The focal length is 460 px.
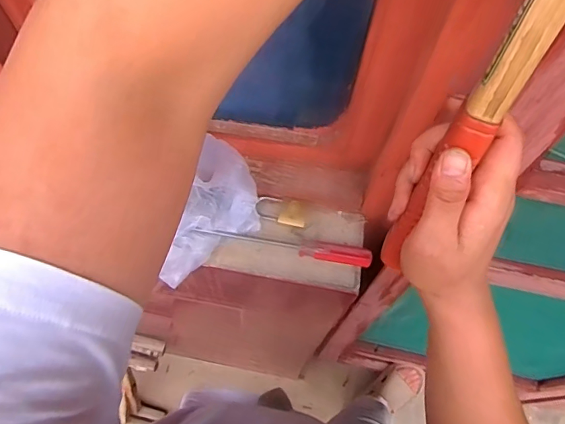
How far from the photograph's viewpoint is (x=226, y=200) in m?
0.556

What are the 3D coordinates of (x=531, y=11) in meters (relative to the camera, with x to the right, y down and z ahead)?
(0.105, -0.085, 0.195)

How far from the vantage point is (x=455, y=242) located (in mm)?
260

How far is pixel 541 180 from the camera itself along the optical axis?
1.261 feet

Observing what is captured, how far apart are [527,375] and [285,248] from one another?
0.954m

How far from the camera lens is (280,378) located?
1492 millimetres

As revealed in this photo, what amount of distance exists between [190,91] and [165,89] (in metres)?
0.012

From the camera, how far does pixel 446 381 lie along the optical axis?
338 millimetres

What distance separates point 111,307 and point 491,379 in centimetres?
27.0

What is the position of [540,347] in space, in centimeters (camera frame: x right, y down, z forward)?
(61.8, 32.5, 110.1)

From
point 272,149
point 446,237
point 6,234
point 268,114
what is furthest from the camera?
point 268,114

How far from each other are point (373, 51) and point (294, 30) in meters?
0.223

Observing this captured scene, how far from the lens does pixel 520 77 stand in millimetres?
214

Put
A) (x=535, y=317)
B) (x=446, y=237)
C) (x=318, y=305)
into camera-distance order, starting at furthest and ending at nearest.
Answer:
1. (x=318, y=305)
2. (x=535, y=317)
3. (x=446, y=237)

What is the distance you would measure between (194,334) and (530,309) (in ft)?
3.245

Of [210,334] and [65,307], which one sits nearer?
[65,307]

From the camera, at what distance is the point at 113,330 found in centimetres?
18.9

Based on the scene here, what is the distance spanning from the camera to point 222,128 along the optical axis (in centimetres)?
54.9

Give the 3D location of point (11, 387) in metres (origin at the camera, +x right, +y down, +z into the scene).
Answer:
(-0.094, 0.061, 0.160)

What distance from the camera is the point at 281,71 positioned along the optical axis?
0.607 meters

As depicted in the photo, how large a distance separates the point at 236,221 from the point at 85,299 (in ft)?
1.275

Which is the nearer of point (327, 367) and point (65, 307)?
point (65, 307)
